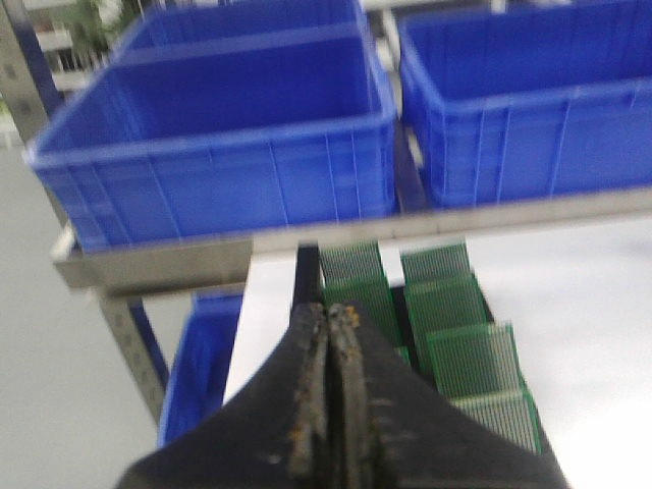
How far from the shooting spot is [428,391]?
0.080 metres

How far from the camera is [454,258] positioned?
0.449m

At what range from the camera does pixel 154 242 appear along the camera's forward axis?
646mm

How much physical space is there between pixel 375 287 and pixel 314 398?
0.353m

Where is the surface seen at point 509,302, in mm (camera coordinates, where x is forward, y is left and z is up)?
(524, -191, -84)

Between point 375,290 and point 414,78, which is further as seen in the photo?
point 414,78

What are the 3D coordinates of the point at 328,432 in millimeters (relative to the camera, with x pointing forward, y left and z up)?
(91, 0, -38)

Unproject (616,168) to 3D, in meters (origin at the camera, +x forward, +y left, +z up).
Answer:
(0.607, -0.349, 0.064)

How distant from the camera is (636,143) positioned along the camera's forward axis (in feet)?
1.915

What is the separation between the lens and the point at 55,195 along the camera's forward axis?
1.916ft

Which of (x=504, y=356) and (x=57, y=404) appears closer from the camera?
(x=504, y=356)

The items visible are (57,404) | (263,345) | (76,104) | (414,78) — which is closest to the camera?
(263,345)

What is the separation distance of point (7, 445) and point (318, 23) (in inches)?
53.51

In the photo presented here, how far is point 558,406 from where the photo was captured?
0.412m

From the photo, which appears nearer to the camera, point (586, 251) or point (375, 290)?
point (375, 290)

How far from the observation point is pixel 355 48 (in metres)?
0.796

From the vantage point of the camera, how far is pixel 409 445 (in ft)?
0.202

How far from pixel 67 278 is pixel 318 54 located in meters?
0.496

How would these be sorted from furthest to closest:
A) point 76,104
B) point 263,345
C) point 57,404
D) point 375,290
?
point 57,404 → point 76,104 → point 263,345 → point 375,290

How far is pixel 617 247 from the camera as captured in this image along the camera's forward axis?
58.0 centimetres

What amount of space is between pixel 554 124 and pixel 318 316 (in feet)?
1.734

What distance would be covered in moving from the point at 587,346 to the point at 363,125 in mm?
306

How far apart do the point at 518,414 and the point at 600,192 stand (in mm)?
417
